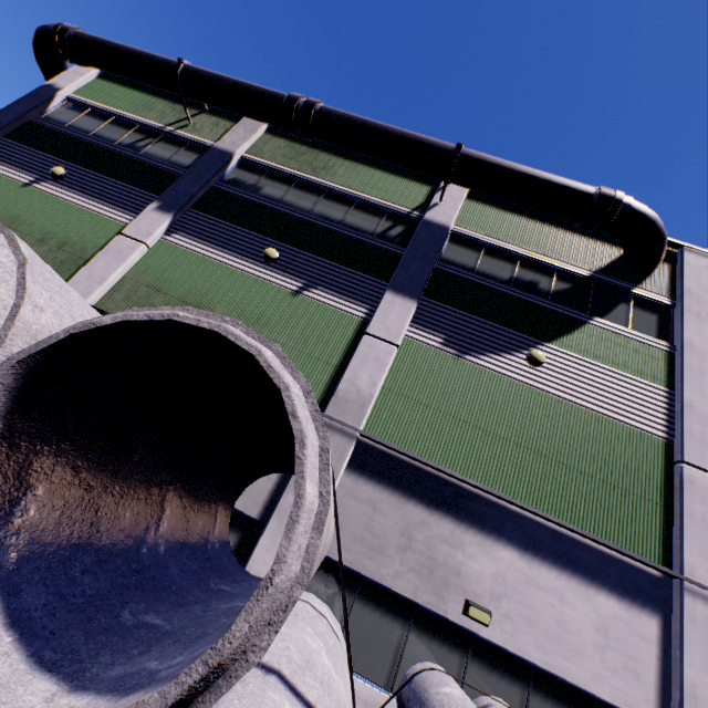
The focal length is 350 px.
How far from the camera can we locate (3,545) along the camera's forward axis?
2018 mm

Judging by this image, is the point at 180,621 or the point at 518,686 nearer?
the point at 180,621

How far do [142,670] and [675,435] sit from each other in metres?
11.2

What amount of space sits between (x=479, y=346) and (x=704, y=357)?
5999mm

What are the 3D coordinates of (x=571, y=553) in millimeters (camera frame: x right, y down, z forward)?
(4529, 4160, 7375)

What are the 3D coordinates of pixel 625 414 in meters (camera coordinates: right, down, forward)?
(6.80, 1.51, 8.87)

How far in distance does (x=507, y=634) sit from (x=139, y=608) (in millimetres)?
6878

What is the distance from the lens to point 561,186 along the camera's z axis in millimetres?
10227

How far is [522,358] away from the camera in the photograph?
9.47 m

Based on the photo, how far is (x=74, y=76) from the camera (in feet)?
47.0

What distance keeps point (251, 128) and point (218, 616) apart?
15.0 meters

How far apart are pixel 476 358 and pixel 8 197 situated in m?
15.4

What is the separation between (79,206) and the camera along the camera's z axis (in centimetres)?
1131

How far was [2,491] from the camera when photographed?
2.06 m

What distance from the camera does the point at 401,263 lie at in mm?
10539

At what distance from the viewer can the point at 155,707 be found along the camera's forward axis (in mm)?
1301

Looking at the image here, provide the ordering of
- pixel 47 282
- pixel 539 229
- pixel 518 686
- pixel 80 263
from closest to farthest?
pixel 47 282, pixel 518 686, pixel 80 263, pixel 539 229

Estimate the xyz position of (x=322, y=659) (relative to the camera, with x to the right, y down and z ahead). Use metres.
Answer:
(-0.30, 2.91, 3.37)

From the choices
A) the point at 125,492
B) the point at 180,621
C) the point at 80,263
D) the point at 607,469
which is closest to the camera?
the point at 180,621

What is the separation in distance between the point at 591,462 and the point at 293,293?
863cm

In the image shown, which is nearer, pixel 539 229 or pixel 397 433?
pixel 397 433

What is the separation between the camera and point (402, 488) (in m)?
7.82

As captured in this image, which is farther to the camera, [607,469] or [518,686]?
[607,469]
